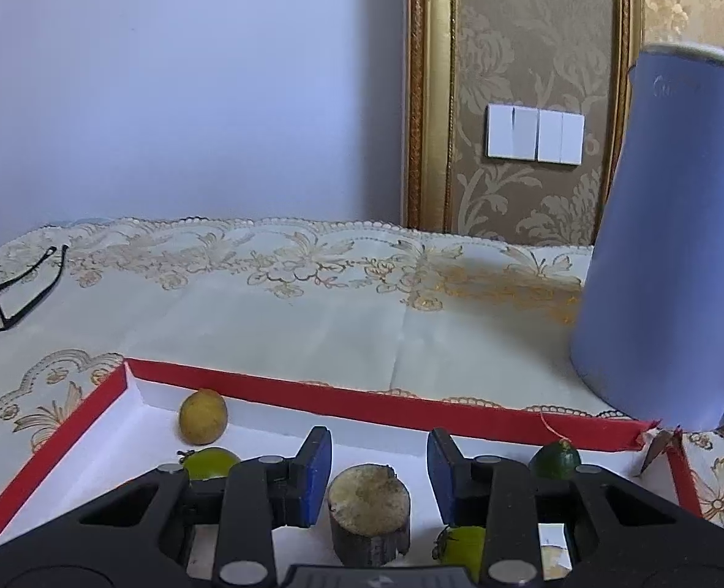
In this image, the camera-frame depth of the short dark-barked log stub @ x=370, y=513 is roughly 16.6 cm.
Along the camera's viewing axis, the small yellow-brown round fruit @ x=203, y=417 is 22.9 cm out.
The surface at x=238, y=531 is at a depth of 6.5 cm.
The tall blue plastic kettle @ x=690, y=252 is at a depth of 20.0 cm.
